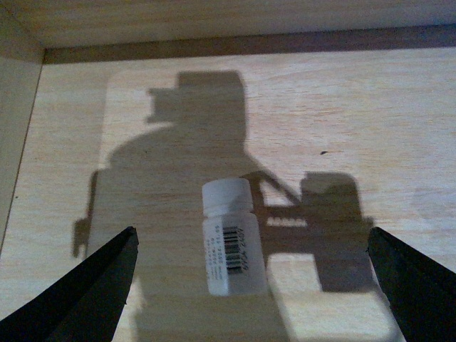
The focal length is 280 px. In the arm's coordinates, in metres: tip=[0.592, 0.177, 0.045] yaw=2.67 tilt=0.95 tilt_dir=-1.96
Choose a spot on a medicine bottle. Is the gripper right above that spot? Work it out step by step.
Medicine bottle: pixel (231, 239)
Going straight down, the gripper lands at: (253, 252)
Gap right in the picture ≈ -0.010 m
Gap up in the picture ≈ 0.006 m
Picture right, in the arm's axes = (cos(yaw), sin(yaw)) = (cos(2.67), sin(2.67)) = (-0.891, 0.454)
Picture up, in the arm's axes = (-sin(yaw), cos(yaw)) = (-0.454, -0.891)
Move = gap right × picture right + gap up × picture up = -0.010 × (-0.891, 0.454) + 0.006 × (-0.454, -0.891) = (0.006, -0.010) m
Goal = tip + move = (0.592, 0.177) + (0.006, -0.010) = (0.598, 0.167) m
Distance to move = √(0.006² + (-0.010)²) = 0.012 m
Lined up (within 0.02 m)? 0.012 < 0.02, so yes
